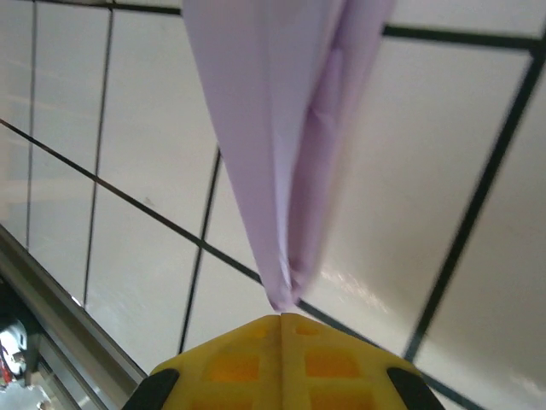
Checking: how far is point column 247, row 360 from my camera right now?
70 millimetres
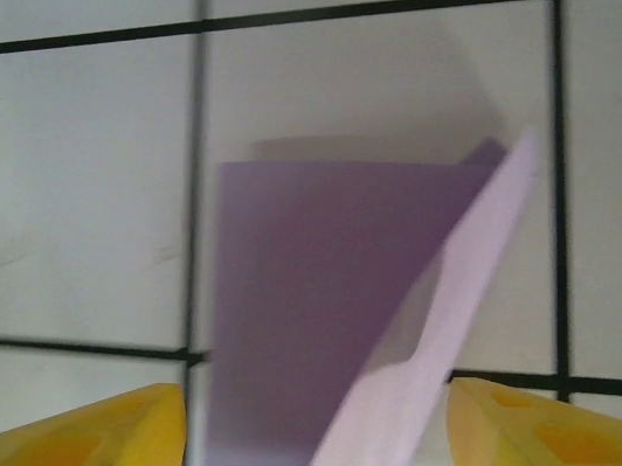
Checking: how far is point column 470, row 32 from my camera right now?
124 millimetres
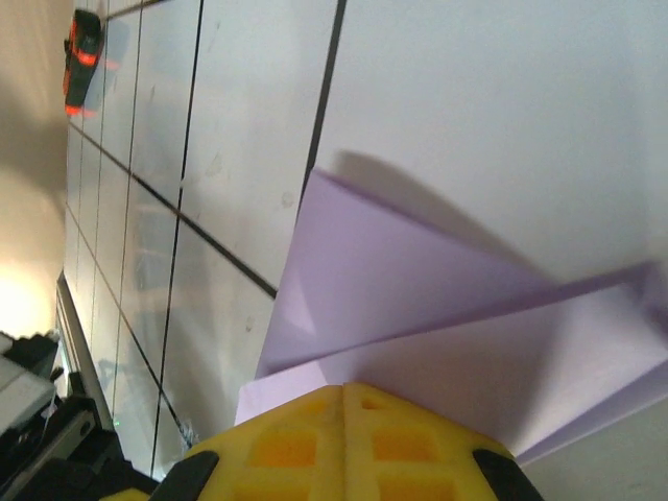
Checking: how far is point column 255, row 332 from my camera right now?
143 millimetres
